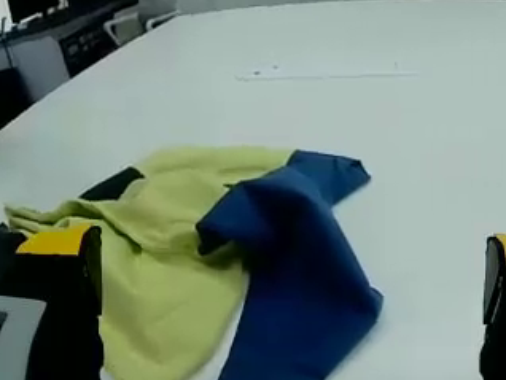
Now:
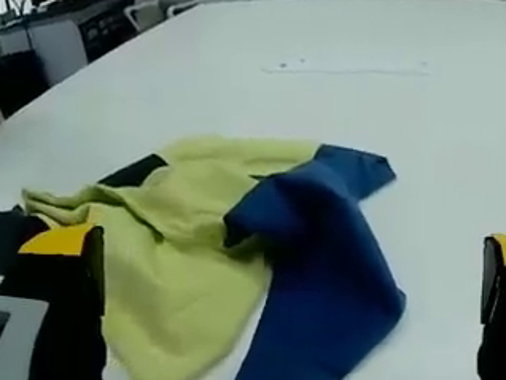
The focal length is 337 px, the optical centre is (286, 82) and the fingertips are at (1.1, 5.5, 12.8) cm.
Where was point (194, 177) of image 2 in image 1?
[170, 187]
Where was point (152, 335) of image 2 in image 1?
[132, 343]
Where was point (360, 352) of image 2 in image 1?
[338, 354]
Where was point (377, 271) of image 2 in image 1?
[351, 273]
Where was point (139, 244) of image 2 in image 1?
[116, 255]
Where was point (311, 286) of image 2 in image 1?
[284, 292]
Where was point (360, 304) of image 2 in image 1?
[335, 307]
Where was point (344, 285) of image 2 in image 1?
[318, 288]
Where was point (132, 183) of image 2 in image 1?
[111, 196]
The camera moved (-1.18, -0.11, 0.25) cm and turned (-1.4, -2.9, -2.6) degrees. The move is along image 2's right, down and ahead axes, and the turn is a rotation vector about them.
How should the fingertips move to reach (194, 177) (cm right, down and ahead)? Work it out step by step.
Match in image 1: (170, 187)
Lens distortion: too large to triangulate
Depth: about 24.5 cm
Right of the camera: about -7.1 cm
Down from the camera: about 7.3 cm
From the fingertips = (right, down, depth) - fingertips = (-7.1, 7.3, 24.5) - (1.1, 5.5, 12.8) = (-8.2, 1.8, 11.7) cm
If I closed now, would that point be between the fingertips? no
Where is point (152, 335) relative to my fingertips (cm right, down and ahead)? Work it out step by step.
Match in image 1: (132, 343)
Lens distortion: too large to triangulate
Depth: about 15.5 cm
Right of the camera: about -8.5 cm
Down from the camera: about 16.0 cm
From the fingertips = (right, down, depth) - fingertips = (-8.5, 16.0, 15.5) - (1.1, 5.5, 12.8) = (-9.6, 10.5, 2.7) cm
If I closed now, would that point be between the fingertips? no
